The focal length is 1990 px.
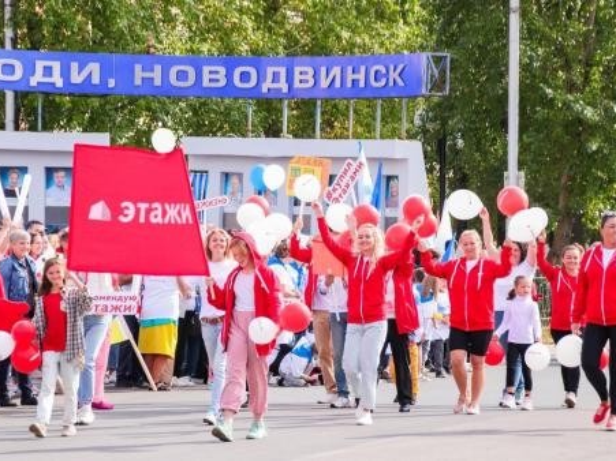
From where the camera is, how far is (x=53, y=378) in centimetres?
1600

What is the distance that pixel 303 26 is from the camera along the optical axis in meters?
49.0

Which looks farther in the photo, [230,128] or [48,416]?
[230,128]

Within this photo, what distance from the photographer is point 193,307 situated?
2261 cm

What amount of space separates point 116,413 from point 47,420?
2.44 m

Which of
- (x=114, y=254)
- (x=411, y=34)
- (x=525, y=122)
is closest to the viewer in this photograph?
(x=114, y=254)

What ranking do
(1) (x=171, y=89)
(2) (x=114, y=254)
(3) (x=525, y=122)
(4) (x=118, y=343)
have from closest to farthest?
(2) (x=114, y=254) → (4) (x=118, y=343) → (1) (x=171, y=89) → (3) (x=525, y=122)

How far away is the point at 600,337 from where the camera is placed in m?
16.8

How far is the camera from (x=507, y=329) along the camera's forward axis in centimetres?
2014

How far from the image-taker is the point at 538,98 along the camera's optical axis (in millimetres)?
41048

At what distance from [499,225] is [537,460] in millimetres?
33915

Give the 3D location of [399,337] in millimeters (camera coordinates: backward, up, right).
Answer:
(-18571, -1000, 854)

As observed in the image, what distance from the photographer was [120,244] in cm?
1540

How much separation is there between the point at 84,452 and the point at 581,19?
28.2 metres

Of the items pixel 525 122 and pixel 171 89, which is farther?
pixel 525 122

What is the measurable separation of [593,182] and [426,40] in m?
6.05

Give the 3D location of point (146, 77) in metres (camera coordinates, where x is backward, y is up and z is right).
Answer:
(-33.50, 2.58, -2.71)

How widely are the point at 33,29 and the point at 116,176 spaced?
24.2 metres

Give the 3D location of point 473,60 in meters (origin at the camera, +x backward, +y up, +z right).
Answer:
(-41.90, 3.58, 3.48)

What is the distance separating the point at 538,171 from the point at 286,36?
862cm

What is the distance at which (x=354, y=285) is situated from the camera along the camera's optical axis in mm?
17419

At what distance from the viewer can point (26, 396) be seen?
767 inches
